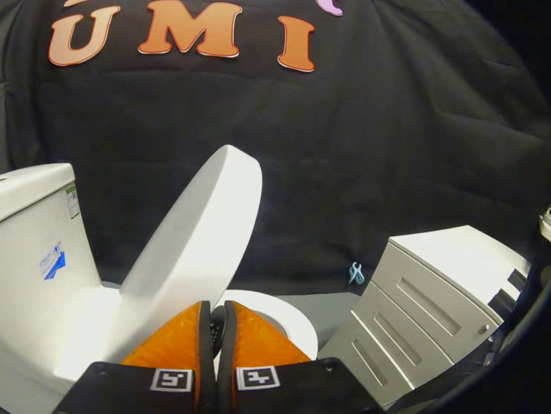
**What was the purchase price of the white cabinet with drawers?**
The photo cannot show its price.

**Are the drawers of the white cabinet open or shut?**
The drawers of the cabinet are shut.

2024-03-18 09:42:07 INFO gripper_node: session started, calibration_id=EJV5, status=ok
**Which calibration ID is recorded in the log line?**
The calibration ID is EJV5.

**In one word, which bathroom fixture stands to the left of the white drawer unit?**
Toilet

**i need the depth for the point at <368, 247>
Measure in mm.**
~1351 mm

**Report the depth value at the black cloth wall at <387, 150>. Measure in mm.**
~1161 mm

